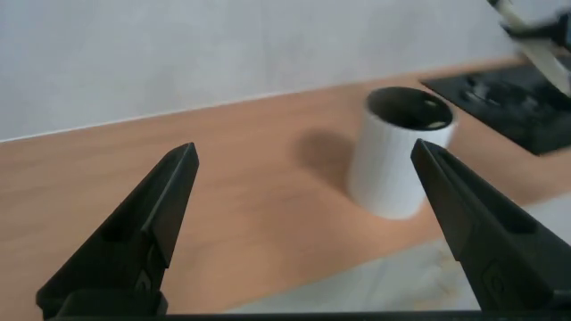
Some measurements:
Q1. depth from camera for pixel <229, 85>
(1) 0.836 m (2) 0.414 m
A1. 1

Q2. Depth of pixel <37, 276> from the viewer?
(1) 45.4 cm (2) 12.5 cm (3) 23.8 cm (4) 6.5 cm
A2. 1

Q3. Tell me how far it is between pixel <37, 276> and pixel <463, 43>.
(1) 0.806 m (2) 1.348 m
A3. 2

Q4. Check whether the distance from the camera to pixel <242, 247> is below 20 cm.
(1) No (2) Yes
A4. 1

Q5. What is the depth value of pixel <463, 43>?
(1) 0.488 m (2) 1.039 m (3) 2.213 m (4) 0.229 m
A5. 2

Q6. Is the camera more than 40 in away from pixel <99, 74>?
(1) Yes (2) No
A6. 2

